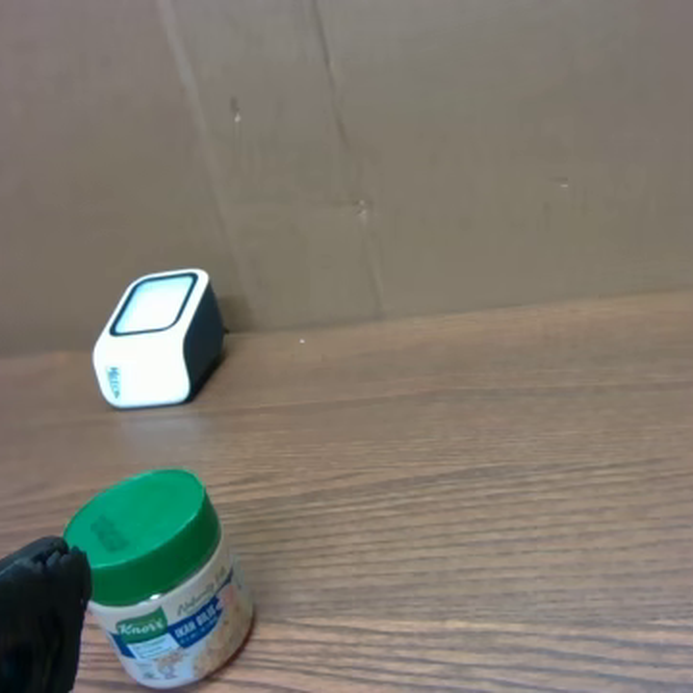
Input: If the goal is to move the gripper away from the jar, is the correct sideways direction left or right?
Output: right
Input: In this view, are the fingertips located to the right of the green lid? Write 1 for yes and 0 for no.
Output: 1
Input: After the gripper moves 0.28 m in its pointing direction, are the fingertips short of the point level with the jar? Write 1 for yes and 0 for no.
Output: 0
